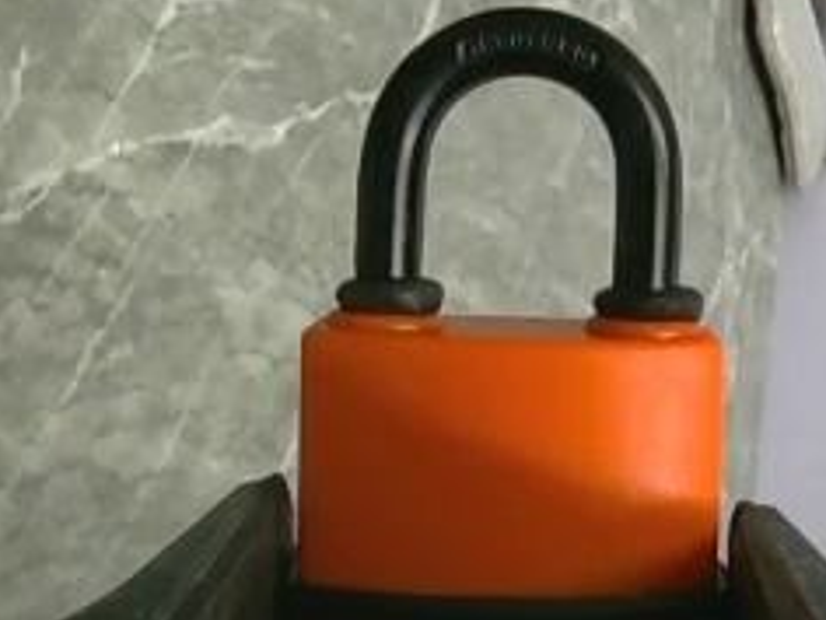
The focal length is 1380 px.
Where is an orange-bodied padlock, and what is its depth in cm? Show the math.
Location: (505, 474)
Edge pixels: (302, 375), (722, 386)
Size in pixels = sqrt((722 - 302)^2 + (386 - 375)^2) = 420 px
True size ≈ 4.1 cm
Depth = focal length * true size / size in pixels = 1380 * 4.1 / 420 = 13.5 cm
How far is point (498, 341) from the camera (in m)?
0.131
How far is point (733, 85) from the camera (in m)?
0.720
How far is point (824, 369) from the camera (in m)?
0.815
